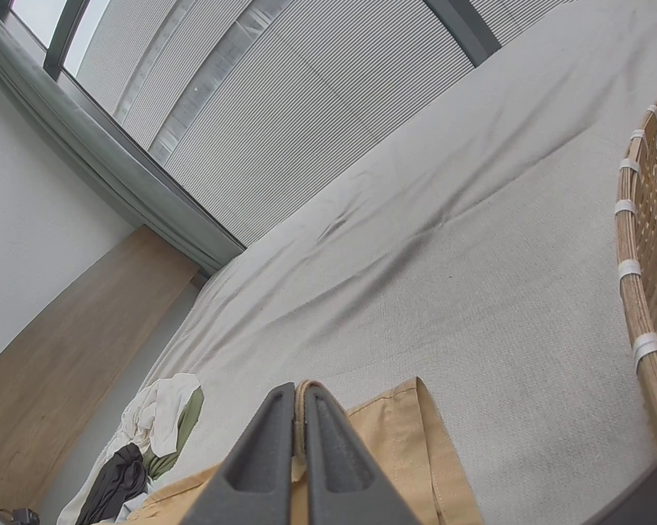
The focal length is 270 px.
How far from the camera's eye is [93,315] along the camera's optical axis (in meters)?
0.819

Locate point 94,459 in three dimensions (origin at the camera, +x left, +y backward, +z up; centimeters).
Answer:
(74.9, -57.3, -67.7)

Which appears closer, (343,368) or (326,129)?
(343,368)

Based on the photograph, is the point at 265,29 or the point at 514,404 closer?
the point at 514,404

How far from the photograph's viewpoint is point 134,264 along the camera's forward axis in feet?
3.469

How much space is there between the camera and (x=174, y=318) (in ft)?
3.737

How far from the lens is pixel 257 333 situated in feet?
1.556

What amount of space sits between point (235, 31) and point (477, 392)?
4.097 ft

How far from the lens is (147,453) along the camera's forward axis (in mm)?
377

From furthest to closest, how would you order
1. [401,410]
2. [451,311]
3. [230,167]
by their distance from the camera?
[230,167], [451,311], [401,410]

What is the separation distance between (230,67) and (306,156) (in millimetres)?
487

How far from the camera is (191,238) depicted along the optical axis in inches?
47.82

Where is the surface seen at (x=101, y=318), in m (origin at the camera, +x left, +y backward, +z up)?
(0.889, -0.834, -0.238)

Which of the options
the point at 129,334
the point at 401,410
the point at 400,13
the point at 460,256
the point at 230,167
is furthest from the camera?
the point at 230,167

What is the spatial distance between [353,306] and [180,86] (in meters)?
1.204

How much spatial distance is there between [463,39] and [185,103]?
1148 millimetres

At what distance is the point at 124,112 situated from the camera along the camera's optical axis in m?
0.988

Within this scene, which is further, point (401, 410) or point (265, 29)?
point (265, 29)

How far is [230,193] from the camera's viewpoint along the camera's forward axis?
1172 millimetres

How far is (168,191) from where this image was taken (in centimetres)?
111.0

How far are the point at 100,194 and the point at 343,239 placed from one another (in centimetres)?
136.5

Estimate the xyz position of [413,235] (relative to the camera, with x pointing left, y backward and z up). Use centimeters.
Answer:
(-11.1, -34.7, 3.4)

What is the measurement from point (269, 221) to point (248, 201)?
5.17 inches
